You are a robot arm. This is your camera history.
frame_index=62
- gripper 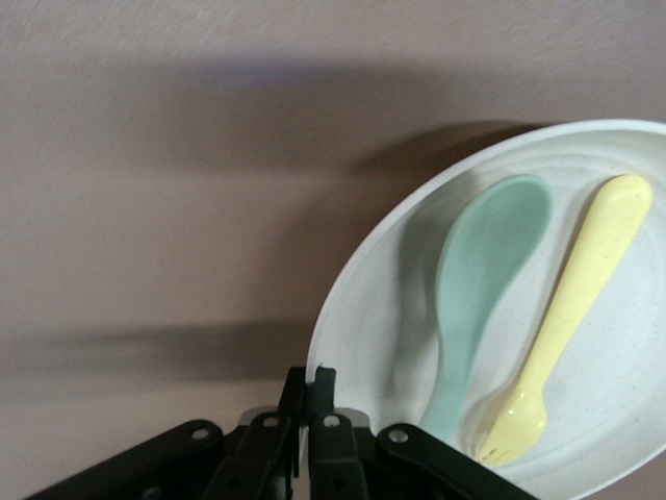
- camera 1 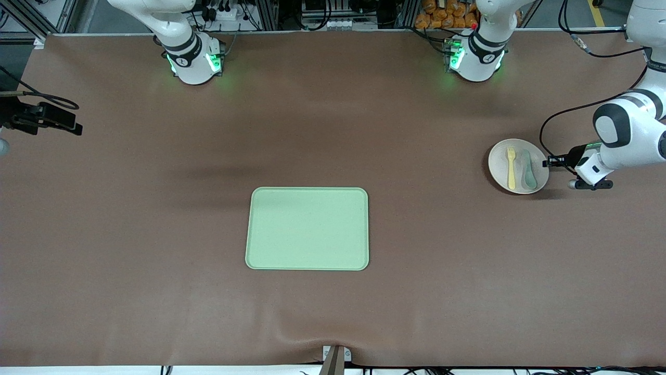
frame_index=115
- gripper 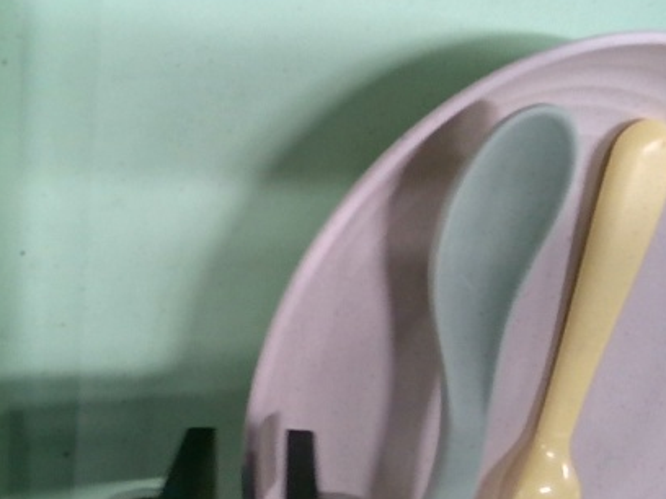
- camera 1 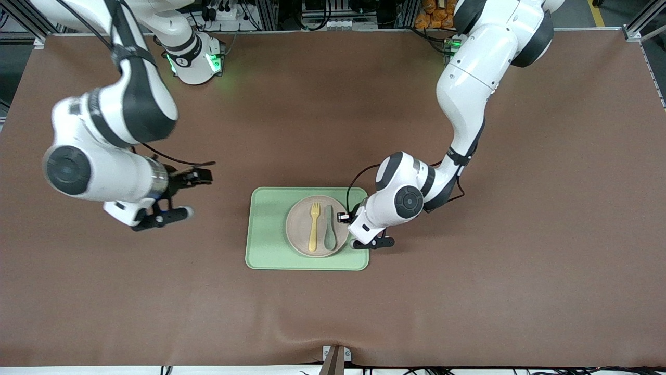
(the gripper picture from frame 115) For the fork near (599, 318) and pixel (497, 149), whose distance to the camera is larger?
The fork near (599, 318).
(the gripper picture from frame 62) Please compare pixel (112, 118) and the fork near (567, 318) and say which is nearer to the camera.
Pixel (112, 118).
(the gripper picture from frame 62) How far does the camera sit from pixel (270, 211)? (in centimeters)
About 14.2 cm.
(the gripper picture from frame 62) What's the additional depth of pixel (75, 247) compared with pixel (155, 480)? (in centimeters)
About 4.1 cm.
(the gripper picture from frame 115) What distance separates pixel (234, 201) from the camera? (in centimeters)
About 15.0 cm.
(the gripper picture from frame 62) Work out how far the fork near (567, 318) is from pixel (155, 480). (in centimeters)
About 16.6 cm.
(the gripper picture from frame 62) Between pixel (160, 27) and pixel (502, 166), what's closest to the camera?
Pixel (160, 27).
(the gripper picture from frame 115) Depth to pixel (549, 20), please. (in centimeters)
About 17.2 cm.
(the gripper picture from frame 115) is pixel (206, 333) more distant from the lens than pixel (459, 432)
No.
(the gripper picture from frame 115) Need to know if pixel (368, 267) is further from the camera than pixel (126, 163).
Yes.
